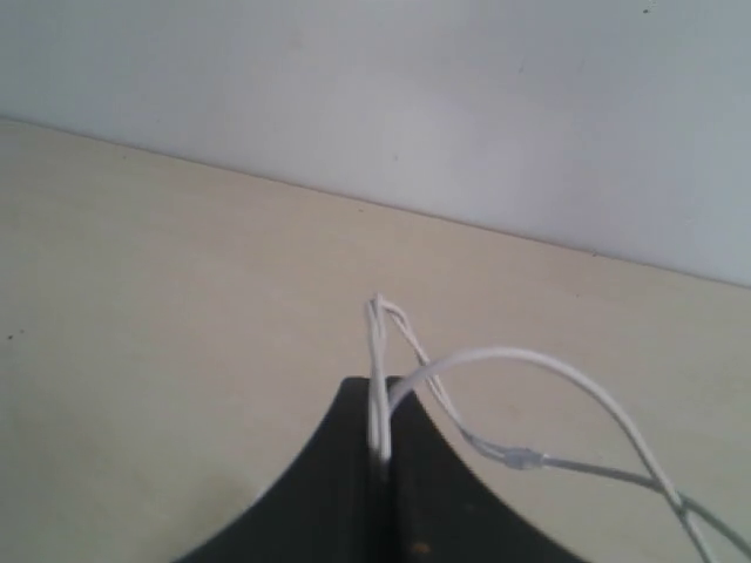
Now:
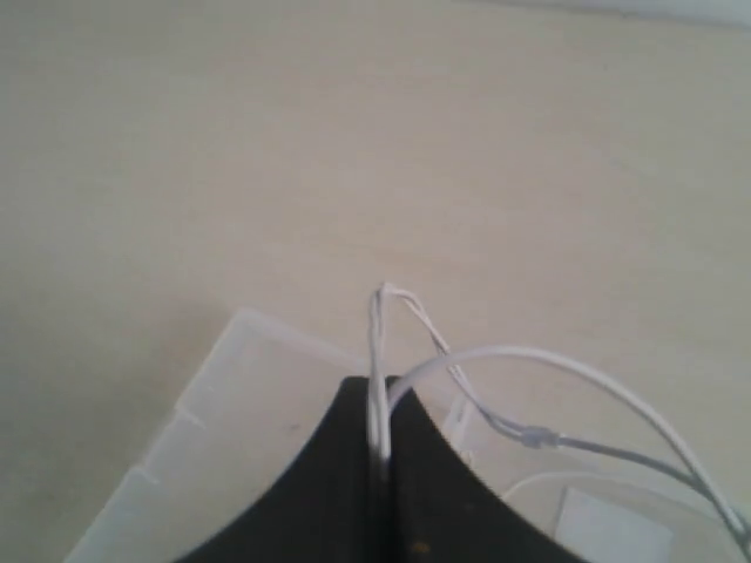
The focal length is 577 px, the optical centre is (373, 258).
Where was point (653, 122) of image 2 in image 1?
[623, 351]
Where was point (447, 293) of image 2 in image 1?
hidden
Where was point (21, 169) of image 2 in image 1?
[87, 335]
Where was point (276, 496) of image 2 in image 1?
on the gripper
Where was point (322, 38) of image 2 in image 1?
[353, 247]
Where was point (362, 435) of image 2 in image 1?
on the gripper
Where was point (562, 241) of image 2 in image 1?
[547, 449]
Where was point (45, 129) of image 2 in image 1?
[112, 302]
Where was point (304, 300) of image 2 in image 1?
hidden
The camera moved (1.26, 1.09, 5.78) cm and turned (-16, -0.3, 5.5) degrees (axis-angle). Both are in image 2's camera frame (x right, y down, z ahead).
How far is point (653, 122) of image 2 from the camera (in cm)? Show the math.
In image 1: (623, 351)
Lens distortion: small
Corrected for the turn = (623, 351) rotated by (16, 0.3, -5.5) degrees = (627, 164)
Shift in y = 164 − 122 = 42 px
Pixels from centre = 164 − 258 = -94 px
Depth = (focal length × move down − pixels from centre × move ahead) ÷ shift = (577 × 1.09 − (-94) × 5.78) ÷ 42 = (628.93 − (-543.32)) ÷ 42 = 1172.25 ÷ 42 = 27.9 cm
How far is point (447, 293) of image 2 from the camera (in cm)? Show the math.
In image 1: hidden, so can't triangulate
Depth ≈ 24.5 cm
